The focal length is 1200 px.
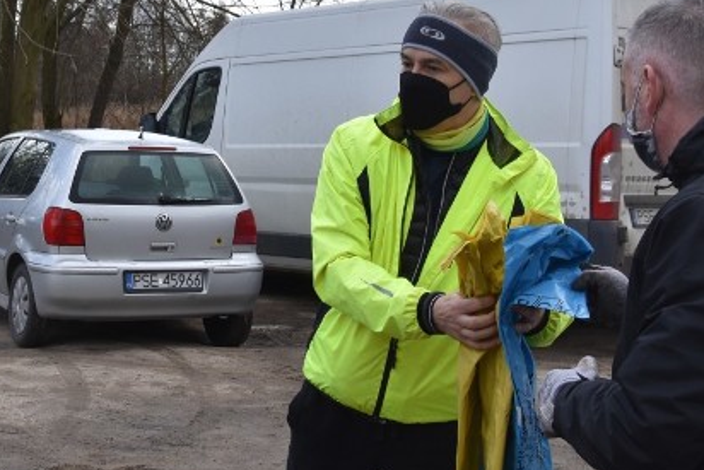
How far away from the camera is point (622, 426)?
206 centimetres

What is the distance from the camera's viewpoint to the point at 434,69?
2.99 metres

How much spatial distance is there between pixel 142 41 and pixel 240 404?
36.5ft

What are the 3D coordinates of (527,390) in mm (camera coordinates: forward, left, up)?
(2694, -379, -337)

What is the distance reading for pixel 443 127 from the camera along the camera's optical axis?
9.96ft

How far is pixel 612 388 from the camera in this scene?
6.99ft

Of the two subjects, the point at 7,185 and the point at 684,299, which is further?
the point at 7,185

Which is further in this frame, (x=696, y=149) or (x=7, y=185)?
(x=7, y=185)

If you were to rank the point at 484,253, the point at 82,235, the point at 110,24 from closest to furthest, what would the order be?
the point at 484,253 → the point at 82,235 → the point at 110,24

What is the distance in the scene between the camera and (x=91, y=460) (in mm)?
6158

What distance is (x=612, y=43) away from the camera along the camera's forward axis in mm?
8967

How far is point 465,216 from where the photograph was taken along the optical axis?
2971mm

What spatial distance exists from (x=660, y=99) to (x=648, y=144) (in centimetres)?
15

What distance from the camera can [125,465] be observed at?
20.1ft

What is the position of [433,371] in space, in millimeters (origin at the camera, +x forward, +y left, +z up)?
(2972, -194, -330)

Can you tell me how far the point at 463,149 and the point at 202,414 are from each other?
451 cm

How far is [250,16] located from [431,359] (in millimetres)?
9589

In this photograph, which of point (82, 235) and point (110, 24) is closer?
point (82, 235)

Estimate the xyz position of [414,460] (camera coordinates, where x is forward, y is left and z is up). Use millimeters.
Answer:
(3028, -150, -553)

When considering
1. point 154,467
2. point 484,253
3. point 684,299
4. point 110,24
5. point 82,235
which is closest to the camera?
point 684,299

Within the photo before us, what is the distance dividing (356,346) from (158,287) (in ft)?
20.2

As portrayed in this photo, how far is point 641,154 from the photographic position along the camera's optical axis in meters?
2.45

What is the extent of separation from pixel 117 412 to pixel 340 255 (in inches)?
178
